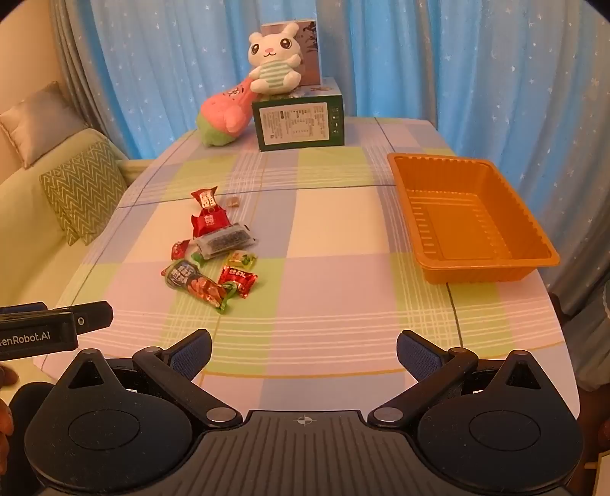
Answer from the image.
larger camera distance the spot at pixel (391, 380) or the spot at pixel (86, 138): The spot at pixel (86, 138).
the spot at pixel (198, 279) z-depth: 14.0 inches.
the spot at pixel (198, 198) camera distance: 19.1 inches.
